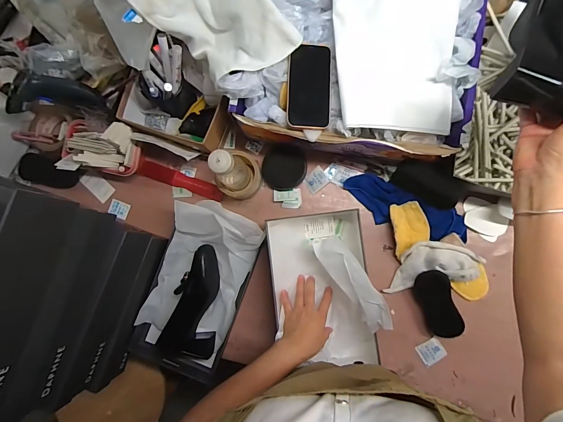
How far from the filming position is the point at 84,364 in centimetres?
51.5

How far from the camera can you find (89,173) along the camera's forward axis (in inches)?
27.45

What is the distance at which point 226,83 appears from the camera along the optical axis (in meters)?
0.52

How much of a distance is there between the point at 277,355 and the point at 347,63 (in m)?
0.50

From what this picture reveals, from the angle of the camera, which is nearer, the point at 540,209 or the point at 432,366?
the point at 540,209

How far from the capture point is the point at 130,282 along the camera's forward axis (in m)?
0.56

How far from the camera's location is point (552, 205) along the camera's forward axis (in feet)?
1.15

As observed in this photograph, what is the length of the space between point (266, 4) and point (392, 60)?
0.22m

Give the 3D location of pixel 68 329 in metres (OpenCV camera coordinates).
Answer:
(-0.306, 0.170, 0.448)

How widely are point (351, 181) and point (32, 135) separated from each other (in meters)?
0.70

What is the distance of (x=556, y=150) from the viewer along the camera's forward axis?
1.129ft

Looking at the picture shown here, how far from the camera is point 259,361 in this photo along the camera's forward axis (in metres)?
0.50

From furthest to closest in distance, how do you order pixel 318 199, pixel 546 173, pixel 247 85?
pixel 318 199 → pixel 247 85 → pixel 546 173

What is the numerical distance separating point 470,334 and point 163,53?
2.604 feet

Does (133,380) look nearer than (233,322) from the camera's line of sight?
No

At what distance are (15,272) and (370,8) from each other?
24.23 inches

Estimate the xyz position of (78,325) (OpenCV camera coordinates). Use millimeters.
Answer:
(-303, 171, 466)

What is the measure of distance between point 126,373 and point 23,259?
19.89 inches

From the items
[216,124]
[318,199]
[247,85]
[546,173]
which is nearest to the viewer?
[546,173]

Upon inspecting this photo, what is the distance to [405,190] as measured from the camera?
62.6cm

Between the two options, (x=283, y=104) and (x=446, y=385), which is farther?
(x=446, y=385)

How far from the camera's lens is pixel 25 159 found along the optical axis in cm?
69.7

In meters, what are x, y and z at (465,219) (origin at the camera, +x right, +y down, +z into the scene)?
(0.378, 0.018, 0.641)
